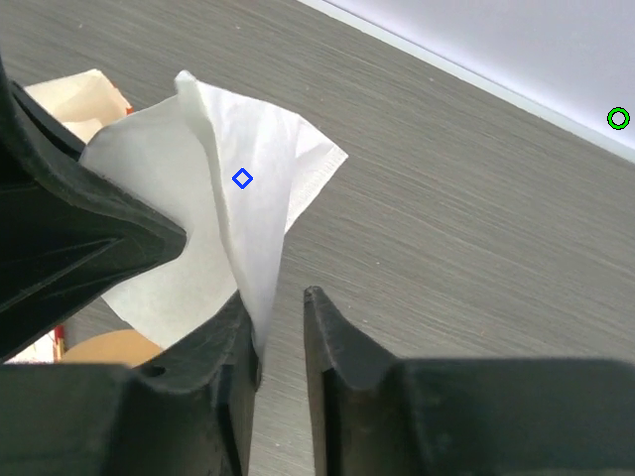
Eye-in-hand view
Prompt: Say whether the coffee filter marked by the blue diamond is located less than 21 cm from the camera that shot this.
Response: Yes.

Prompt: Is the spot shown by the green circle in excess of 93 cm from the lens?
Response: No.

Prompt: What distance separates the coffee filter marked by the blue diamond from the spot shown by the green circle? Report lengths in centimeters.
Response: Around 60.7 cm.

